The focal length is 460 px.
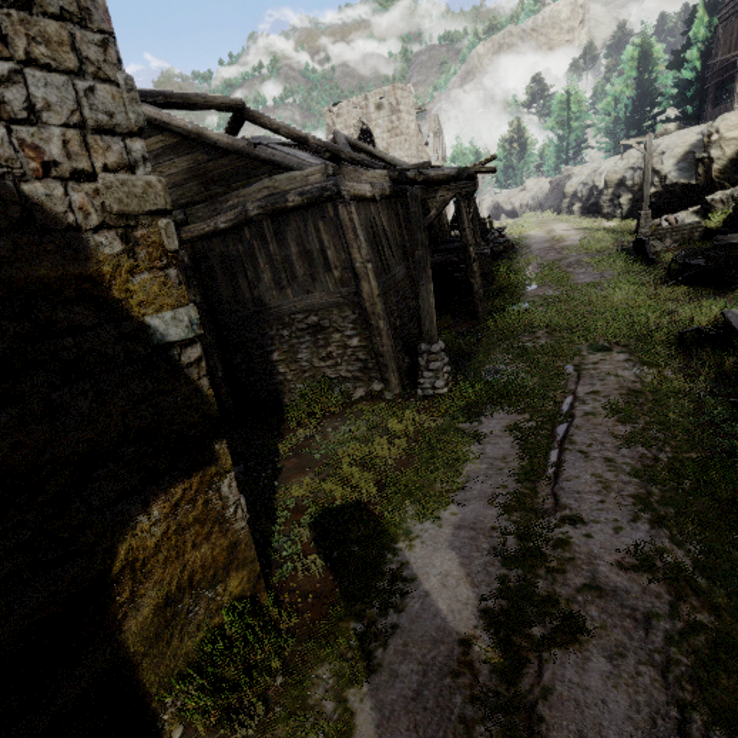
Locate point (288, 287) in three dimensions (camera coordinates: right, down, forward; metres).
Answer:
(-2.09, -2.11, 12.13)

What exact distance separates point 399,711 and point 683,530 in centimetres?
431

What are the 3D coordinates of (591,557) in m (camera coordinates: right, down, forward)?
(2.93, 2.48, 5.77)

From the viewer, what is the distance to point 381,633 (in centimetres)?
531

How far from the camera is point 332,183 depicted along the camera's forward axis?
1104 centimetres

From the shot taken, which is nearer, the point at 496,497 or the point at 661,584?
the point at 661,584

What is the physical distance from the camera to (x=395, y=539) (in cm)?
686

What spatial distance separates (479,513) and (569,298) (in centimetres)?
1161

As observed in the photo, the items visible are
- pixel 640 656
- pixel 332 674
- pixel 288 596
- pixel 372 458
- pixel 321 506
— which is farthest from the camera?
pixel 372 458

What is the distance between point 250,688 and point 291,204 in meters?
9.97

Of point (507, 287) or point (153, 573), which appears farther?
point (507, 287)

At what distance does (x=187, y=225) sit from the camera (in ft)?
41.4

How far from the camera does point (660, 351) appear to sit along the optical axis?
11.3 m

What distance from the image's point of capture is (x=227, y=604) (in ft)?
18.4

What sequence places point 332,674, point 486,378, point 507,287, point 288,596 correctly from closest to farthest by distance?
point 332,674 → point 288,596 → point 486,378 → point 507,287

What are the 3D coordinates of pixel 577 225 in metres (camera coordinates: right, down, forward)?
(14.33, -9.75, 31.88)

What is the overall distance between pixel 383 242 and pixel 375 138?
20.7m

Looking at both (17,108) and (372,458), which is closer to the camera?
(17,108)

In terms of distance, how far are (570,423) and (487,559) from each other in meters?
3.96

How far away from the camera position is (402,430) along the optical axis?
32.6 ft

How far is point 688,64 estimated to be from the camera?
3669cm

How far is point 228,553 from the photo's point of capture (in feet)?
18.5

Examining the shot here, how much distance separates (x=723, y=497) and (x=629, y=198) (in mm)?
30371
